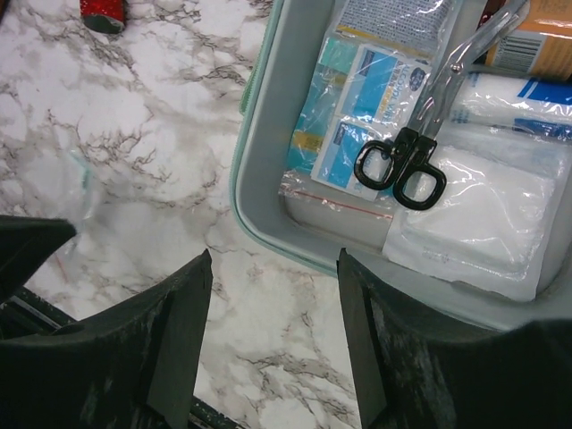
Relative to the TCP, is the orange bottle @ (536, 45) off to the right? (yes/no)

Yes.

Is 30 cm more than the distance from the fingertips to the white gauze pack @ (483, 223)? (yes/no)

Yes.

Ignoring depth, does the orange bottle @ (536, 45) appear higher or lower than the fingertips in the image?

Higher.

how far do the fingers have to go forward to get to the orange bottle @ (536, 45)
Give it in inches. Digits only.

4.7

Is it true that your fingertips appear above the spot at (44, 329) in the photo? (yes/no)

Yes.

